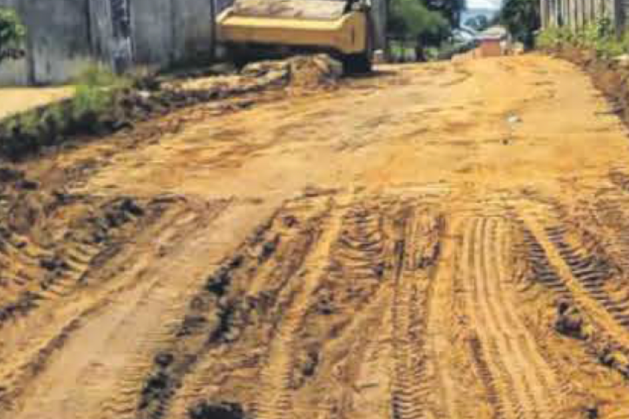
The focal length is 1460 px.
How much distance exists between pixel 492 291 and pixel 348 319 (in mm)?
865

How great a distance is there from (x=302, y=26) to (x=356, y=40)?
1.12 metres

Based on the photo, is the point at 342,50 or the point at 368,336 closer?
the point at 368,336

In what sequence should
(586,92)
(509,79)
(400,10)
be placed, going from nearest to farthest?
1. (586,92)
2. (509,79)
3. (400,10)

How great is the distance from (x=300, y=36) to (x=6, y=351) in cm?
1601

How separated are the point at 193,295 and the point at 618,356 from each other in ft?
7.49

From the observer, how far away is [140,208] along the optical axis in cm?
983

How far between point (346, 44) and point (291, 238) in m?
14.3

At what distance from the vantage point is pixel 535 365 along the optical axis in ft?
21.9

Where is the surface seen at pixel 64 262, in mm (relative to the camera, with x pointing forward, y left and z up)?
(8516, 1447, -309)

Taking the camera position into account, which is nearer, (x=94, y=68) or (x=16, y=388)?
(x=16, y=388)

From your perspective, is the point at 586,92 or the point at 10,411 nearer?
the point at 10,411

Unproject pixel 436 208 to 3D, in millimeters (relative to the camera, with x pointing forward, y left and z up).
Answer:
(9503, -796, 4)

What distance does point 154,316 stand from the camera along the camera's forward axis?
24.4 feet

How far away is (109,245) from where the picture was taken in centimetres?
890

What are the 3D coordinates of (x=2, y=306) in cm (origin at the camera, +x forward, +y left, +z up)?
(770, 163, -51)

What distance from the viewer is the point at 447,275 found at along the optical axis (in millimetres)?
8096

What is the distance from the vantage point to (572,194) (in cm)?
983

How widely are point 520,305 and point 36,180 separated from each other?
4.62 meters

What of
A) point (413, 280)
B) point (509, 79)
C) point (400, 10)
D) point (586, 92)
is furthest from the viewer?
point (400, 10)

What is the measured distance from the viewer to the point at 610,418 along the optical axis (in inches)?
238

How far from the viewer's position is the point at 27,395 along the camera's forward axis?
6.41 m

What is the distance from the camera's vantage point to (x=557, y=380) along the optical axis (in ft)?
21.4
